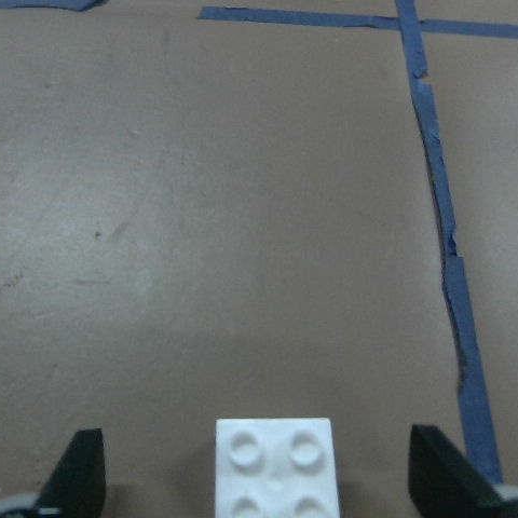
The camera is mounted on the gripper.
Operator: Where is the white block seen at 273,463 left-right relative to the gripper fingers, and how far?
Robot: 3 mm to the right.
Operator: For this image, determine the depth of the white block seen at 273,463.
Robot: 132 mm.
